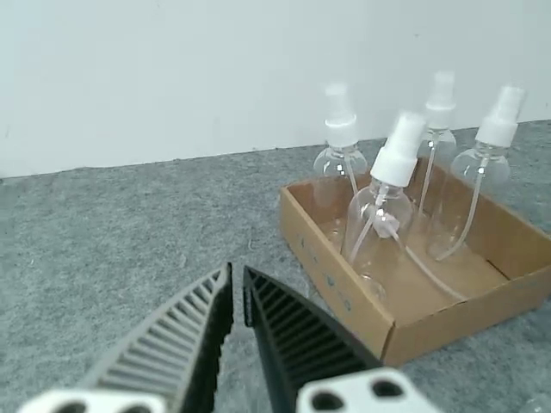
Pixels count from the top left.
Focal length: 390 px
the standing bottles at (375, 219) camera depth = 26.8 cm
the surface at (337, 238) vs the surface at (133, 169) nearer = the surface at (337, 238)
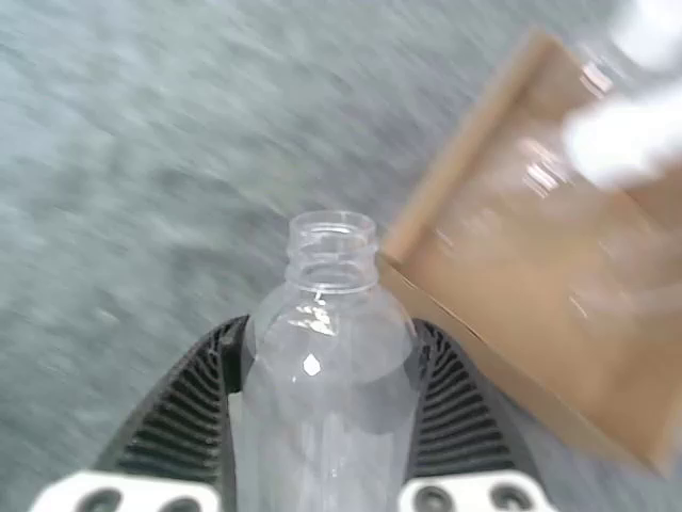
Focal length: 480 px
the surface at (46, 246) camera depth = 26.2 cm
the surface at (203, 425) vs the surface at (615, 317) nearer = the surface at (203, 425)
